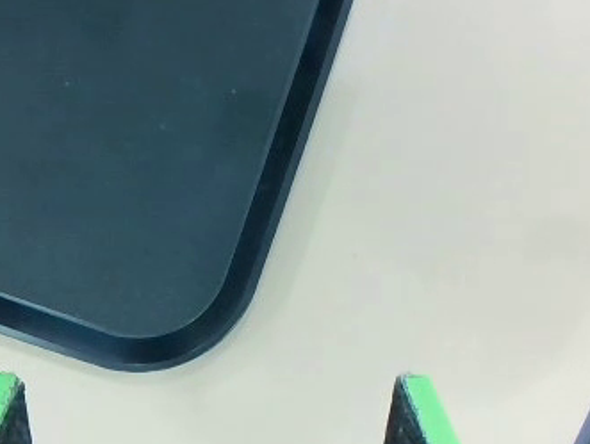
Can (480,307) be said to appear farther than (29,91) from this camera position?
Yes

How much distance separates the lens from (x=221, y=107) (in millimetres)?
308

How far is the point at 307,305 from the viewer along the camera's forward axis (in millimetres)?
333

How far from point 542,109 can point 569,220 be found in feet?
0.219

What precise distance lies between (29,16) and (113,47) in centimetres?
4.5

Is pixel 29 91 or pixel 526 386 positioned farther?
pixel 526 386

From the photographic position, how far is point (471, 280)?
1.151 ft

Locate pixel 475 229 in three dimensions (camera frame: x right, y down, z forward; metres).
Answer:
(0.100, 0.004, 0.347)

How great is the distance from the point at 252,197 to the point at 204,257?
0.038 meters

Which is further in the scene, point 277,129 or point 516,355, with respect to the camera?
point 516,355

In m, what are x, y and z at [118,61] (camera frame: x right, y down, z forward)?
(-0.084, -0.078, 0.296)

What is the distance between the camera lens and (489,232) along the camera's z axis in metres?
0.350

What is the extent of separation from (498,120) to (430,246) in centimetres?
8.0

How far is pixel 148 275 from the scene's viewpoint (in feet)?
1.017

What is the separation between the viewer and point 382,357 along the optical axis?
1.132ft

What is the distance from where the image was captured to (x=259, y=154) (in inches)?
12.39

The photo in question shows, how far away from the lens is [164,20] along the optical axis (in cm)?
29.8

